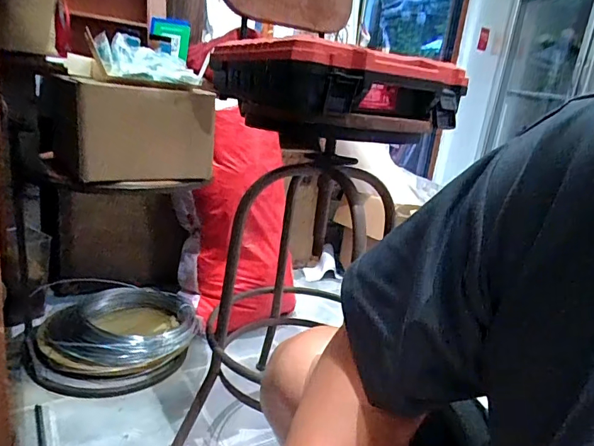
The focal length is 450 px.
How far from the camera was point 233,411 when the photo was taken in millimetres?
1027

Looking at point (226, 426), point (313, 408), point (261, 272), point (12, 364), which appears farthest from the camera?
point (261, 272)

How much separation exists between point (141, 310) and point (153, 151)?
60.1cm

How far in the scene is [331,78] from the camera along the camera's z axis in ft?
1.991

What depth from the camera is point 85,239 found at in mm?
1475

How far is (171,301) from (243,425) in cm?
54.6

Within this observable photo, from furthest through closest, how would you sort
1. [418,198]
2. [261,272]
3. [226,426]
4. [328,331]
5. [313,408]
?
1. [418,198]
2. [261,272]
3. [226,426]
4. [328,331]
5. [313,408]

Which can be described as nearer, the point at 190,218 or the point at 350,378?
the point at 350,378

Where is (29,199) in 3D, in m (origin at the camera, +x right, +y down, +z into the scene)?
(-0.804, -0.071, 1.357)

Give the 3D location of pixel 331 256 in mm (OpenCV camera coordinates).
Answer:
(151, 145, 1938)

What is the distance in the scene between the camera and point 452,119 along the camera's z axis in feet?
2.591

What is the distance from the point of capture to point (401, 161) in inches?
72.13

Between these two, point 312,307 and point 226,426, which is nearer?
point 226,426

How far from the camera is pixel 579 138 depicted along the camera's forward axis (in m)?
0.212

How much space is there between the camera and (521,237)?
0.753 ft

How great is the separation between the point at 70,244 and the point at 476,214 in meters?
1.460

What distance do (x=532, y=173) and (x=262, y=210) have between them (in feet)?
3.874

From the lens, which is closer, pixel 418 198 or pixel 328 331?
pixel 328 331

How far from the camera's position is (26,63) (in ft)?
4.074

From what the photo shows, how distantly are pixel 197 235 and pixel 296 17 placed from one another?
698mm

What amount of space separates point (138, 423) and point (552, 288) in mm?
993

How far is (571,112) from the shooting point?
0.222 meters

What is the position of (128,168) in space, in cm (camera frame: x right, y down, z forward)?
(-40.6, -13.1, 108.1)
